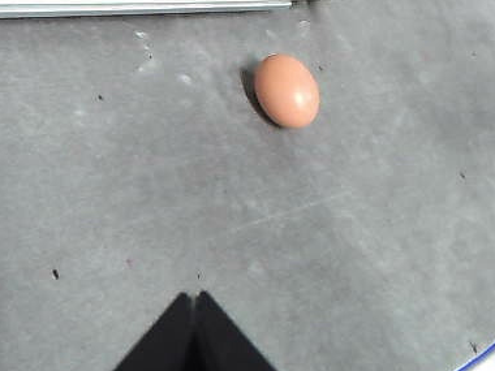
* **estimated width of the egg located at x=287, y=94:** 4.7 centimeters
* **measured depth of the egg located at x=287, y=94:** 43.8 centimeters
